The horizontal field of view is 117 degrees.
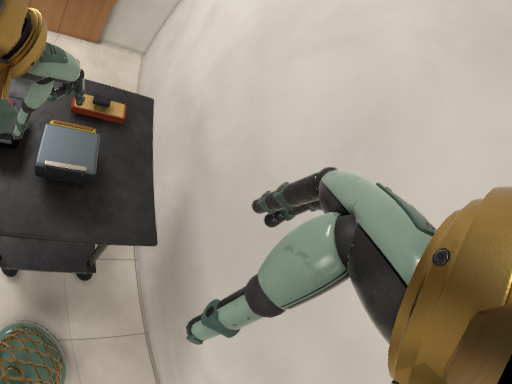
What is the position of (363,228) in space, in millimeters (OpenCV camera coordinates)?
(31, 11, 68)

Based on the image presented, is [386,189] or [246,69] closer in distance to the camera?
[386,189]

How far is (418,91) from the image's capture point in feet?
1.364

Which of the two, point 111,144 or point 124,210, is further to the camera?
point 111,144

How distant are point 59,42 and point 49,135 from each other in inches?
79.59

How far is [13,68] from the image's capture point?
0.363 ft

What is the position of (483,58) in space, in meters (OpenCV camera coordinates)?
(0.456, -0.267, 0.304)

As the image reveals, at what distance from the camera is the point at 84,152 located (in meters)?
0.441

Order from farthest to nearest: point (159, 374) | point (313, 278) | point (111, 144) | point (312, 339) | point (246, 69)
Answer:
point (159, 374), point (246, 69), point (111, 144), point (312, 339), point (313, 278)

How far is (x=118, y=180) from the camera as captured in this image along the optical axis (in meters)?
0.552

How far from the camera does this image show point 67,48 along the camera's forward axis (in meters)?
1.479

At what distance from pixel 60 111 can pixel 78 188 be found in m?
0.224

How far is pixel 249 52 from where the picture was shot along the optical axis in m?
0.838

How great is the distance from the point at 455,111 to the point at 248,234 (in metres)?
0.612

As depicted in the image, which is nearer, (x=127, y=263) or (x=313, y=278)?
(x=313, y=278)

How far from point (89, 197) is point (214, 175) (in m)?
0.468

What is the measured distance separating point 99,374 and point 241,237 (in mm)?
1165

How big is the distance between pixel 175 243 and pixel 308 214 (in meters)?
0.681

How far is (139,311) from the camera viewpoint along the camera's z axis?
1251mm

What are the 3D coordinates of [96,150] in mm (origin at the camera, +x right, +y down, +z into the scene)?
(-345, -90, 464)

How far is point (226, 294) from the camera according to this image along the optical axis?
2.505ft

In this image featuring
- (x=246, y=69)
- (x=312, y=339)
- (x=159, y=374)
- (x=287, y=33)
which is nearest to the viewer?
(x=312, y=339)

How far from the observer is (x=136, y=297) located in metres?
1.278
